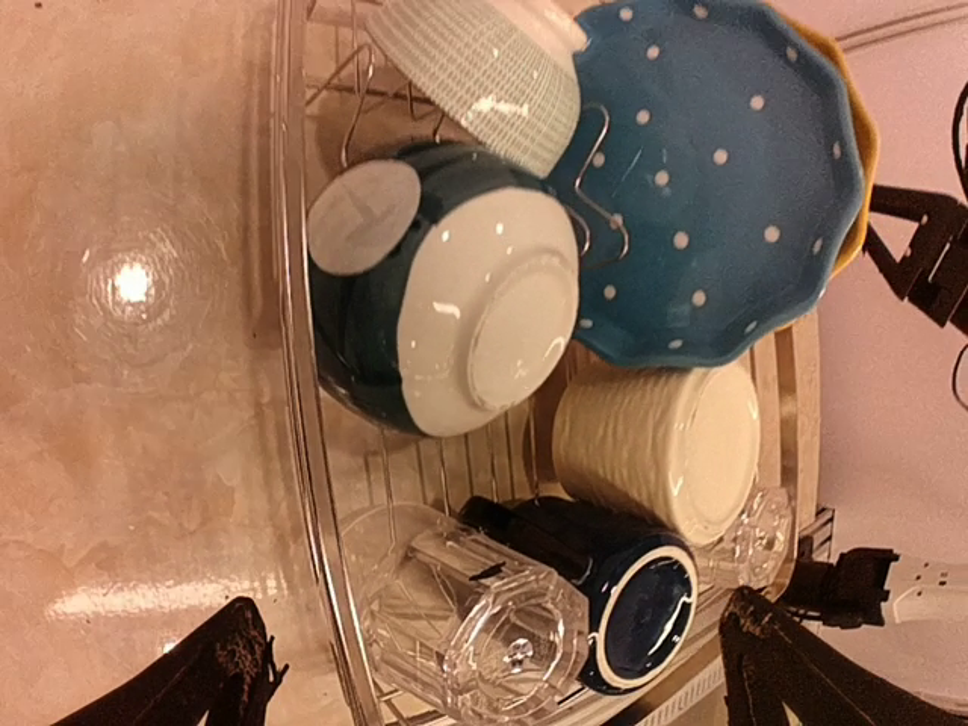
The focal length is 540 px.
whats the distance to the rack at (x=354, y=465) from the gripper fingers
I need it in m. Approximately 0.172 m.
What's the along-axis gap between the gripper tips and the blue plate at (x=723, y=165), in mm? Approximately 161 mm.
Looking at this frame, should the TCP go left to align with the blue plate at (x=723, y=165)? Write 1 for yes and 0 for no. 0
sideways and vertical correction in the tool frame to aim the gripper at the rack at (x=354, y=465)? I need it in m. Left: 0.064 m, down: 0.068 m.
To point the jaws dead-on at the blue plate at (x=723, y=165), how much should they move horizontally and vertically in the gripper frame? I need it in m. Right: 0.104 m, up: 0.074 m.
